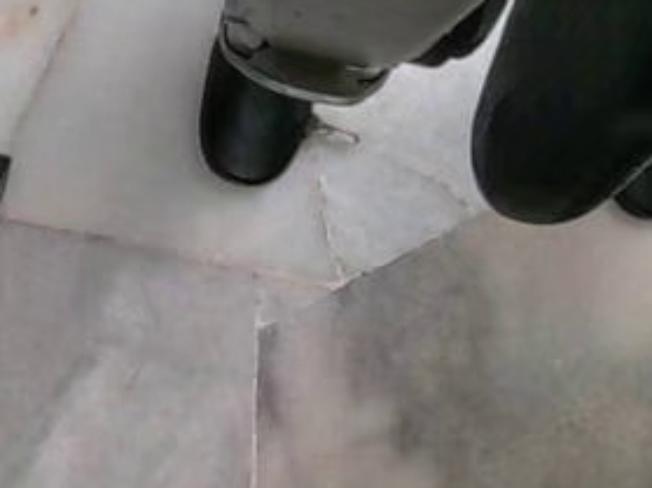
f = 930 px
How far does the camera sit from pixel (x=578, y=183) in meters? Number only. 0.097
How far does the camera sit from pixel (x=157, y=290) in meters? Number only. 0.615
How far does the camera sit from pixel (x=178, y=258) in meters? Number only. 0.618
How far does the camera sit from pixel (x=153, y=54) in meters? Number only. 0.619
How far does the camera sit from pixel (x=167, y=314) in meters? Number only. 0.615
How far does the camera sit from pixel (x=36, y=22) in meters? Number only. 0.604
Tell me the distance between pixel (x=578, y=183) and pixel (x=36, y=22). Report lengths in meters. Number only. 0.570
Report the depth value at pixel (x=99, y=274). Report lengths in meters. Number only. 0.607
